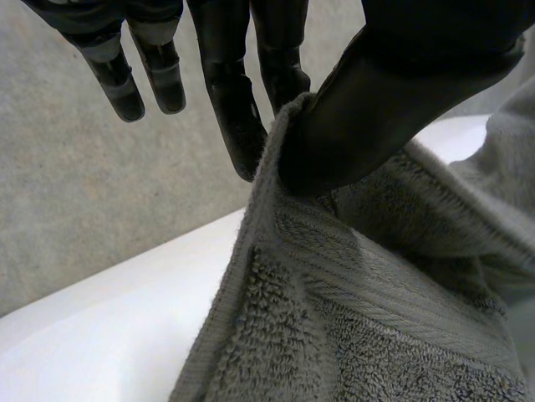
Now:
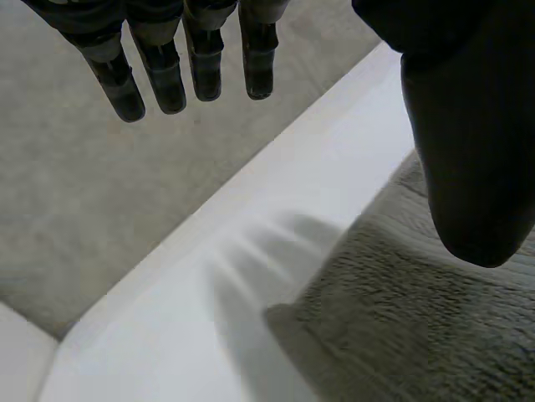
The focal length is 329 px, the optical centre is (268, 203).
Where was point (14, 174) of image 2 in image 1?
[1, 193]
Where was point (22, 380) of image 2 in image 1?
out of view
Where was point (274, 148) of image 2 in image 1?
[205, 233]
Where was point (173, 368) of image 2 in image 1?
[71, 376]
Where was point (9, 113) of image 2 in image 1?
[18, 150]
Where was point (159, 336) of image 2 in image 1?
[69, 352]
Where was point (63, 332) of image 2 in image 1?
out of view
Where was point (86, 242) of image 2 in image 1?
[35, 258]
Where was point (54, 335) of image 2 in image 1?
out of view
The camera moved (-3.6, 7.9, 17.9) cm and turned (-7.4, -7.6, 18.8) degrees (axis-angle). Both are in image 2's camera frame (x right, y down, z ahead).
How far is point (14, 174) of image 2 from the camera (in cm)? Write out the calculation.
Match in image 1: (1, 193)
Lens distortion: small
Corrected for the turn = (1, 193) rotated by (7.4, 7.6, -18.8) degrees = (70, 226)
Shift in x = 70 - 14 = 56 px
Pixels from centre = 70 - 268 = -198 px
Depth = (focal length × move right - pixels from centre × move ahead) / shift = (329 × (-3.6) - (-198) × 17.9) / 56 = (-1184.4 - (-3544.2)) / 56 = 2359.8 / 56 = 42.1 cm
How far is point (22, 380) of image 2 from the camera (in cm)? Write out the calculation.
Match in image 1: out of view, so can't triangulate
Depth by eye ≈ 34.6 cm
